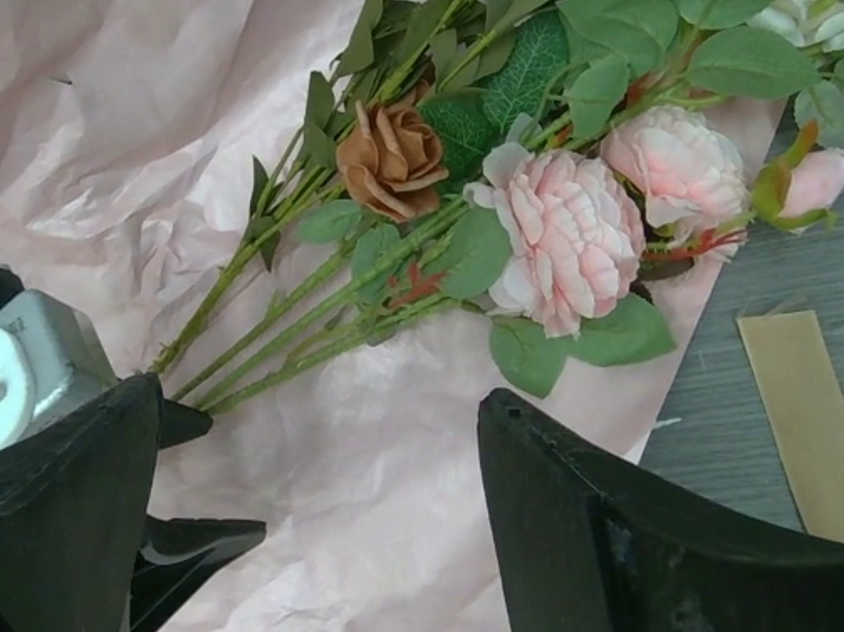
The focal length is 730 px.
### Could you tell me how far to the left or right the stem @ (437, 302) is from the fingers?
right by 5.1 cm

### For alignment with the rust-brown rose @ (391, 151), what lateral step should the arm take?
right by 2.5 cm

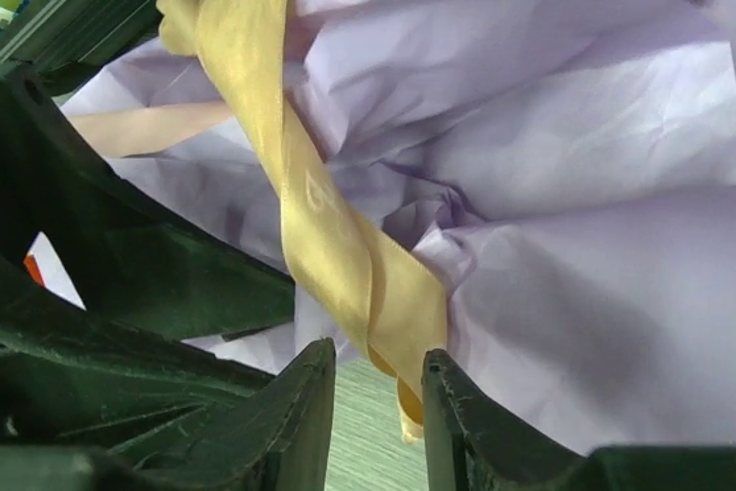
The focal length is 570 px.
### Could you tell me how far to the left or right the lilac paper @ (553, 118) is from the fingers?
right by 5.2 cm

